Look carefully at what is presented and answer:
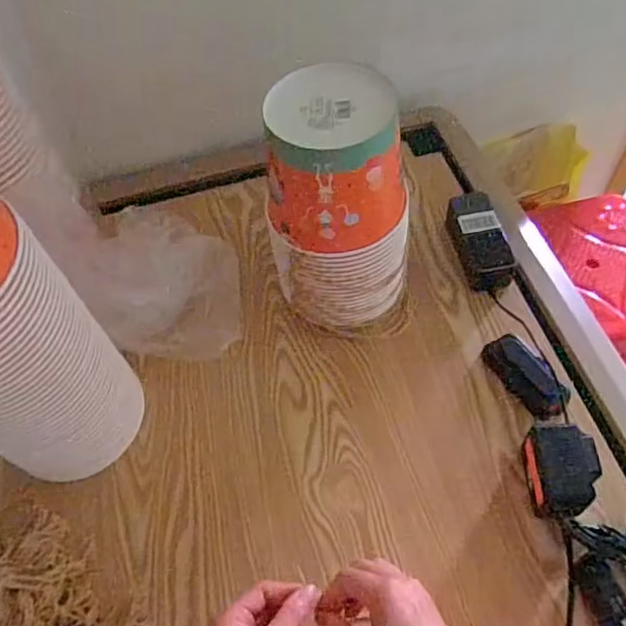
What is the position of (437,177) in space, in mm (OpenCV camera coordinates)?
(187, -203, 876)

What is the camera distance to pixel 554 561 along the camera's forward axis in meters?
0.557

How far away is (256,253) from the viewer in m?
0.812

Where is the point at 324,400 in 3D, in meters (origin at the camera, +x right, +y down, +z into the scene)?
(0.013, 0.102, 0.686)

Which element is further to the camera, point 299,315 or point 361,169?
point 299,315

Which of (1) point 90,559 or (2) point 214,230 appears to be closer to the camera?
(1) point 90,559

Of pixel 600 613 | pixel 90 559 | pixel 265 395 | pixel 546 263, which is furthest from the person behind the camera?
pixel 546 263

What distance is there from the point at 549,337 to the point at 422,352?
158 mm

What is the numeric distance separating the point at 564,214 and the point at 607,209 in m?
0.072

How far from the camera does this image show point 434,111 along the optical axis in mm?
963

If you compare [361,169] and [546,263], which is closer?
[361,169]

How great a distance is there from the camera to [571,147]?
113.8 centimetres

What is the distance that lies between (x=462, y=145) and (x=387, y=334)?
375 mm

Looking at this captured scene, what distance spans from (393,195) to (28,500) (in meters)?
0.510

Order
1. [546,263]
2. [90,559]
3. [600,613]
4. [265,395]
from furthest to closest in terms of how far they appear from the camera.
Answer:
[546,263] → [265,395] → [90,559] → [600,613]

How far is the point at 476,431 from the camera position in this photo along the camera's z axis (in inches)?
25.59

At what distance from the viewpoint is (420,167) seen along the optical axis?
88.1 centimetres

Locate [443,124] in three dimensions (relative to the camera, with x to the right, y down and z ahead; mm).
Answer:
(211, -306, 946)

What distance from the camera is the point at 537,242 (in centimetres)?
81.0

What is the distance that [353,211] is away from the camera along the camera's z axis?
22.71 inches

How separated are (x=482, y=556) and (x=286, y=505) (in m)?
0.204

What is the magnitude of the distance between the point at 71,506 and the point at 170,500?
0.105 meters

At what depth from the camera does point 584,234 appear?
101.6 centimetres
